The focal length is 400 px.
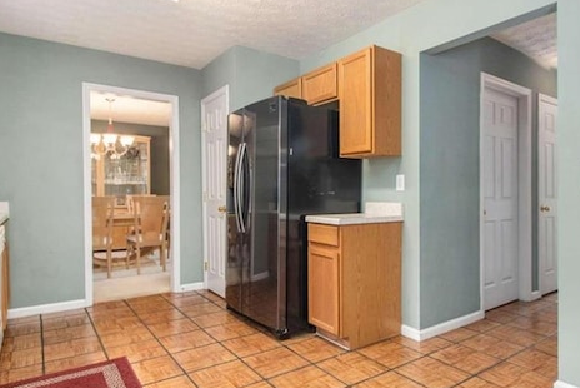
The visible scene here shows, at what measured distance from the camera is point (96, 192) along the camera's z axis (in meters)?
7.58

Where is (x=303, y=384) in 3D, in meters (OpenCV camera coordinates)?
(0.07, 1.04, 2.11)

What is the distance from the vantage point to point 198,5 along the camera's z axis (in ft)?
9.63

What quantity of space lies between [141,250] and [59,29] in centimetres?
346

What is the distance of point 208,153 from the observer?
426cm

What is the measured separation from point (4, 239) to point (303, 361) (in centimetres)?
228

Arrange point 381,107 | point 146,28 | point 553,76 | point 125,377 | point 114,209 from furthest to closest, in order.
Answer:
1. point 114,209
2. point 553,76
3. point 146,28
4. point 381,107
5. point 125,377

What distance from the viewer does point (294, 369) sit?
2.30 metres

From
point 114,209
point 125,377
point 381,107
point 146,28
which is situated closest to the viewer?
point 125,377

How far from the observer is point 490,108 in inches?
135

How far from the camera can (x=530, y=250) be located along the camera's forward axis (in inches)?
143

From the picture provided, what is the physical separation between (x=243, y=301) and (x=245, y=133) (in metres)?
1.33

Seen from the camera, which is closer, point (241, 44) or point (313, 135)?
point (313, 135)

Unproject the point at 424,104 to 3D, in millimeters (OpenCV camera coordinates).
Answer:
(951, -626, 2767)

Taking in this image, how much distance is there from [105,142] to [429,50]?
6304 mm

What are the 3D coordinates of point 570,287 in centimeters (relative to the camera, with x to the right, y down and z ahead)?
(140, 47, 187)

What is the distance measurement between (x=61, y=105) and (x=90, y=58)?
20.3 inches

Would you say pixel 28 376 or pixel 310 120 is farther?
pixel 310 120

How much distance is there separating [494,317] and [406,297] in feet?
3.17

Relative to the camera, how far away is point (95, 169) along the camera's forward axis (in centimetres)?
767

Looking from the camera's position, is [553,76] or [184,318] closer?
[184,318]

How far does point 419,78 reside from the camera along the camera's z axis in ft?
9.05

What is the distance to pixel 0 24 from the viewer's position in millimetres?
3349
